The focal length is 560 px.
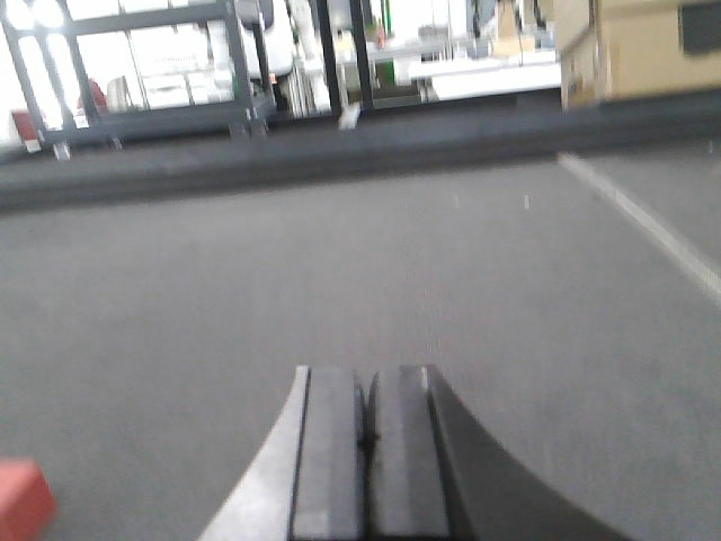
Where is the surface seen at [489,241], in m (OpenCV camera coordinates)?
(0.147, -0.009, 0.640)

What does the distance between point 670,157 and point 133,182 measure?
2.846 feet

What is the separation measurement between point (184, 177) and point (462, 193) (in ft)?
1.58

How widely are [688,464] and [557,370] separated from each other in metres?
0.11

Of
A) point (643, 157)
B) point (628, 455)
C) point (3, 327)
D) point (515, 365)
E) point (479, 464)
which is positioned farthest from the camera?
point (643, 157)

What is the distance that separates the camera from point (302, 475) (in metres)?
0.08

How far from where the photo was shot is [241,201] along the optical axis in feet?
2.95

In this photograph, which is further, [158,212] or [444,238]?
[158,212]

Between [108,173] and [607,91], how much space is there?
820 millimetres

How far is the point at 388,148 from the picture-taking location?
36.29 inches

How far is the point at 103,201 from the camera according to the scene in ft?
3.22

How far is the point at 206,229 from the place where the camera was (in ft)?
2.61

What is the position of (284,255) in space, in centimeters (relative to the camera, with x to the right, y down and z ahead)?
(-9.4, 0.7, 67.6)

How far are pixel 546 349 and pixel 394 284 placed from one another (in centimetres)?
18.0

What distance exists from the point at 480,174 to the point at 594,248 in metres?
0.32

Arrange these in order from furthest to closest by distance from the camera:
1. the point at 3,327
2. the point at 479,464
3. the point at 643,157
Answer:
the point at 643,157 → the point at 3,327 → the point at 479,464

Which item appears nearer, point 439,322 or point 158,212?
point 439,322

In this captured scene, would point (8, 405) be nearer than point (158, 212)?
Yes

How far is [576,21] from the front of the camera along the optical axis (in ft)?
3.01

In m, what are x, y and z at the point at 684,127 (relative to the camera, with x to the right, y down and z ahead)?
(0.503, -0.190, 0.876)

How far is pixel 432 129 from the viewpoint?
0.92 meters

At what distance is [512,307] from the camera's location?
1.629 ft

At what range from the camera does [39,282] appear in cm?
68.5
